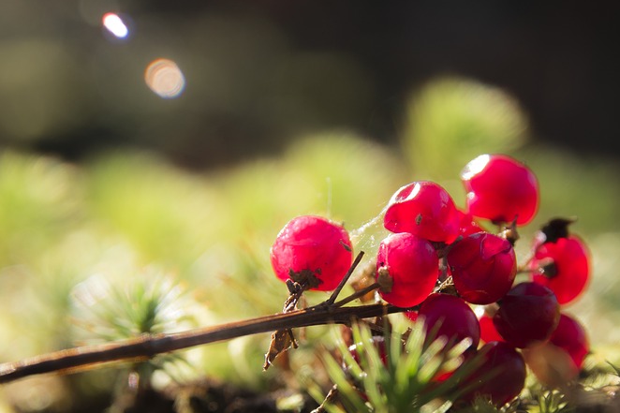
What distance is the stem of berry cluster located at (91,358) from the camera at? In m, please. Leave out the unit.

0.100

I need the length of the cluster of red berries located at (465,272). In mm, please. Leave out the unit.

30

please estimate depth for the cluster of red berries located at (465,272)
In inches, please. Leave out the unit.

4.1

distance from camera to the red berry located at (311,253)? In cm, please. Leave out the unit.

10.4

